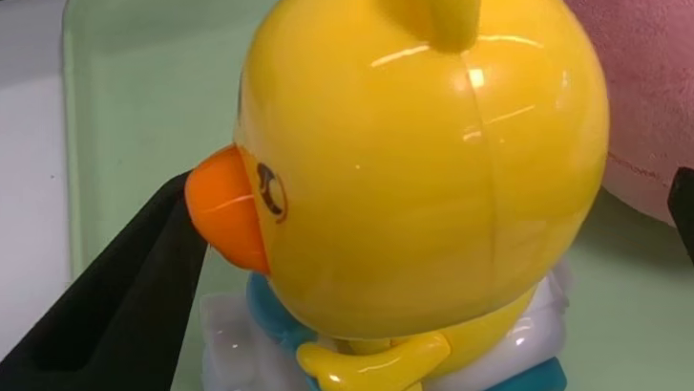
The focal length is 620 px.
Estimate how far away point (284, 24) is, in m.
0.074
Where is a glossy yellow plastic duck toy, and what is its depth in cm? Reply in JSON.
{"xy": [395, 194], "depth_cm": 7.0}
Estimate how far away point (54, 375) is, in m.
0.072
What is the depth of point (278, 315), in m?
0.119
